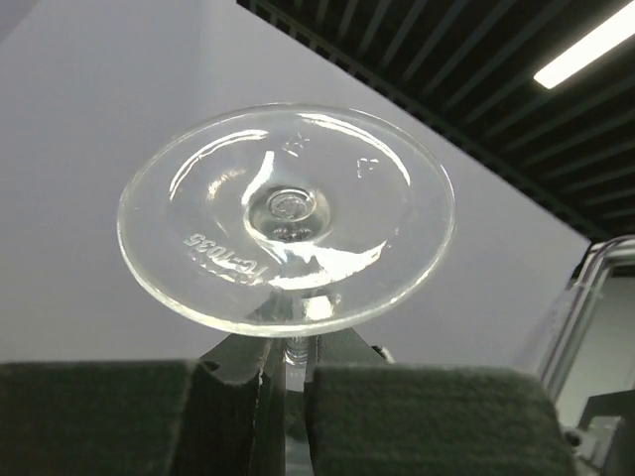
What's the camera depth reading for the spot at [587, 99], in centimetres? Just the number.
186.3
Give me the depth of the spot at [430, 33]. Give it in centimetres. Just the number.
205.7
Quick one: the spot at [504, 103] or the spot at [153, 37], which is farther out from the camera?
spot at [504, 103]
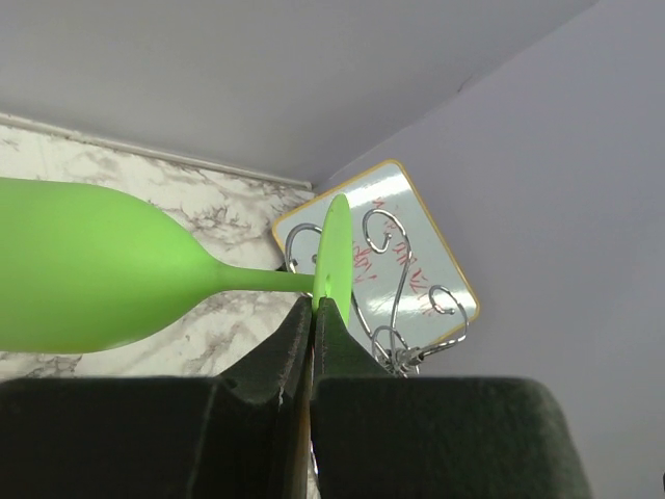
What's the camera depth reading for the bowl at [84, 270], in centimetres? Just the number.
14.3
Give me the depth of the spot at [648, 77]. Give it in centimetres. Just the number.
65.1
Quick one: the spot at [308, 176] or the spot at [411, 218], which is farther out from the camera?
spot at [308, 176]
